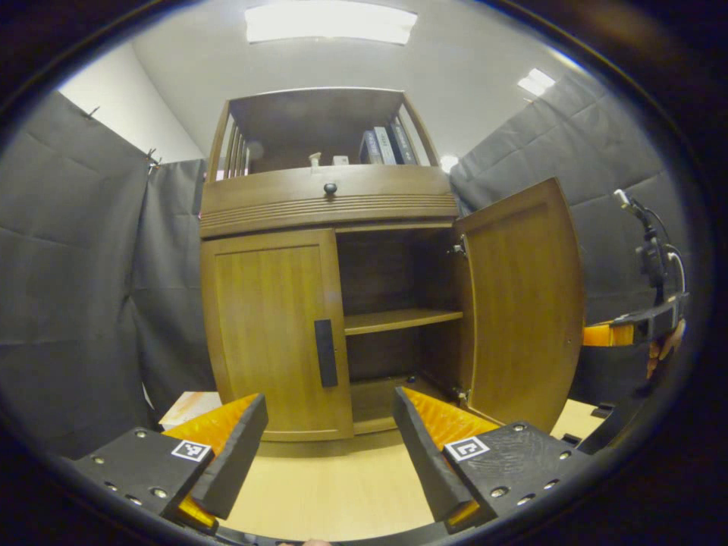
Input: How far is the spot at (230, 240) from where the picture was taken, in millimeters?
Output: 441mm
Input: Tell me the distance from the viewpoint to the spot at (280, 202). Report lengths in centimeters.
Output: 47.5cm
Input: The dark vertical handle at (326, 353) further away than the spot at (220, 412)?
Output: yes
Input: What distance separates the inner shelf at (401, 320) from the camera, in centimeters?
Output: 53.4cm
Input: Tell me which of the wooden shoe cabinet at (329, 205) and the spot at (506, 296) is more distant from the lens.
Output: the wooden shoe cabinet at (329, 205)
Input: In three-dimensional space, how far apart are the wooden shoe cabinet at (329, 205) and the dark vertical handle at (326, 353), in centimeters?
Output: 34.0cm
